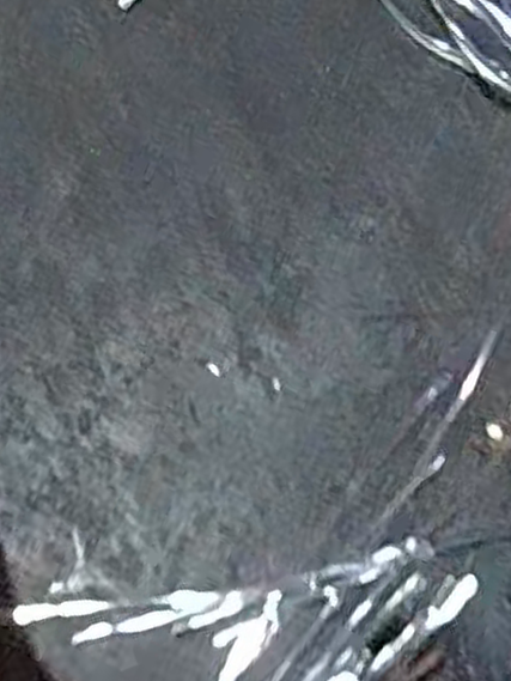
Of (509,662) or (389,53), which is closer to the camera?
(509,662)

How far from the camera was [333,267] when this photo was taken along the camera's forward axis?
69.7cm

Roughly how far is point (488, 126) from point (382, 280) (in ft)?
0.525

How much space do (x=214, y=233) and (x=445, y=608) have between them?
12.20 inches

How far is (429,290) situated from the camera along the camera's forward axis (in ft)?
2.303

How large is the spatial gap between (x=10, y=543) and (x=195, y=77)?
0.391m

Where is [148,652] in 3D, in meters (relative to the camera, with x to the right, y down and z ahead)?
(-0.069, 0.198, 0.597)

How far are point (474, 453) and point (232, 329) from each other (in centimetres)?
19.5

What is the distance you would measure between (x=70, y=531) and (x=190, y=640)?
0.347 feet

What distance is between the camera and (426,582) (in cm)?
62.7

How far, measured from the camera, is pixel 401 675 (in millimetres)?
601

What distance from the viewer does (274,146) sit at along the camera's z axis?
2.382ft

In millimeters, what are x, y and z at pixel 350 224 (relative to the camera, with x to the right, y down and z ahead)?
(73, -91, 708)

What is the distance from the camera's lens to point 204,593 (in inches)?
24.28

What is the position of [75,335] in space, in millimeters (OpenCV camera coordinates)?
(-131, -4, 661)

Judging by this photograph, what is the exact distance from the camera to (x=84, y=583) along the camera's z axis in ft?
1.990

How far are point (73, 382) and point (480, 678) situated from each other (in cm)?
32.9

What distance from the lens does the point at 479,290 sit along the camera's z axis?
2.314 feet

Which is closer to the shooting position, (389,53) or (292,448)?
(292,448)

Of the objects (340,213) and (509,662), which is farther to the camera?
(340,213)

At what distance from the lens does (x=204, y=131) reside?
0.726 metres
